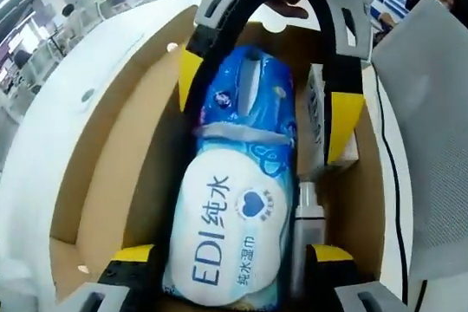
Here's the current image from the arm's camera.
Query: Before I do anything, I need to know how wide the wet wipes pack near x=230, y=231 is. Tell me briefly.
Result: I'd estimate 79 mm.
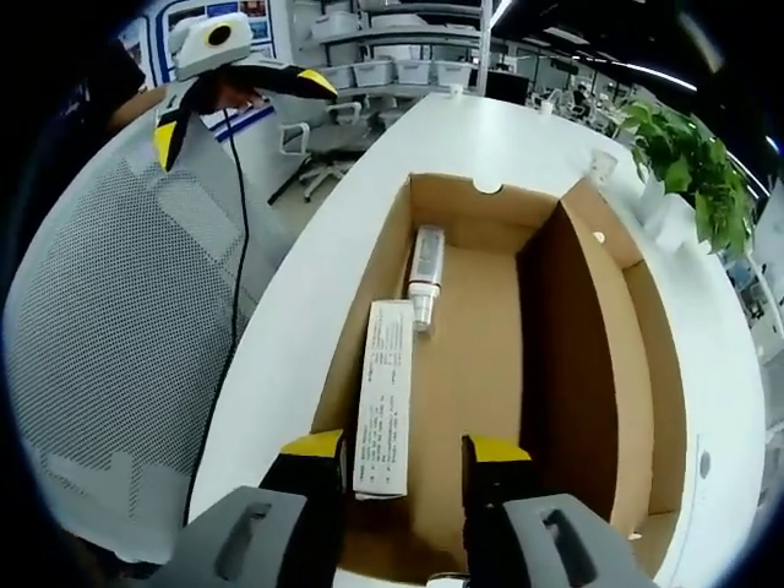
Query: Before I do anything, I need to know how wide the white tube near x=431, y=239 is. Tell me briefly.
Result: I'd estimate 27 mm.
